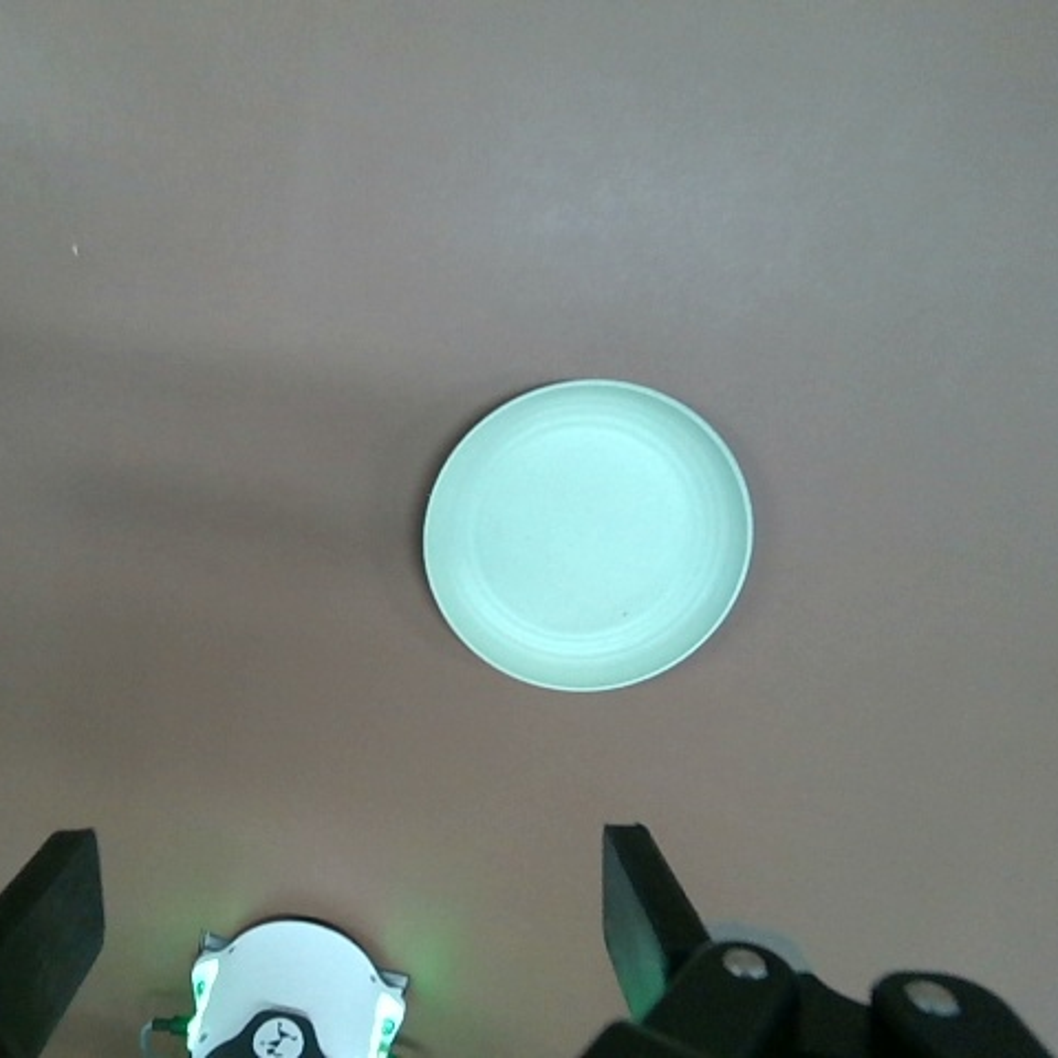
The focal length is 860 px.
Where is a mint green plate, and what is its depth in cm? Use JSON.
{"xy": [587, 527], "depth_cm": 59.7}
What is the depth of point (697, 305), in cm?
55.4
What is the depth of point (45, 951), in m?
0.13
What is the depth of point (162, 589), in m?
0.65
